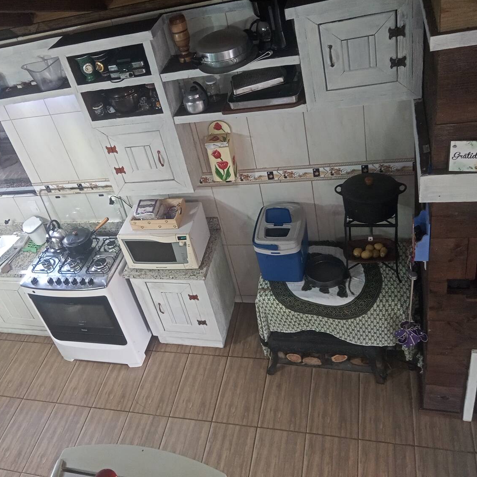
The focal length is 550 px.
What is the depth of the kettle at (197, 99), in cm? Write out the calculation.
Edge pixels: (195, 81), (195, 114)
Physical size: about 19.9 cm
Apparent size = 114 - 81 = 33 px
Depth = focal length * physical size / apparent size = 550 * 19.9 / 33 = 331.7 cm
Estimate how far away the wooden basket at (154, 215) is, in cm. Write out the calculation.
Edge pixels: (131, 216), (183, 214)
Physical size: about 38.0 cm
Apparent size = sqrt((183 - 131)^2 + (216 - 214)^2) = 52 px
Depth = focal length * physical size / apparent size = 550 * 38.0 / 52 = 401.9 cm
